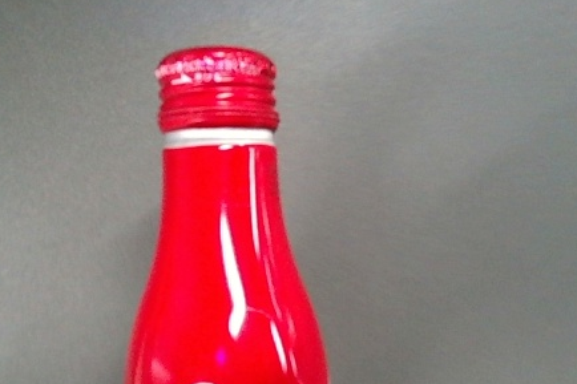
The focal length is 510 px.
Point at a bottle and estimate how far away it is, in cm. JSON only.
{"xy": [226, 376], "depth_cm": 10.3}
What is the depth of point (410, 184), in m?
0.233
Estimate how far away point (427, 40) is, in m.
0.227
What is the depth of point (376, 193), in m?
0.232
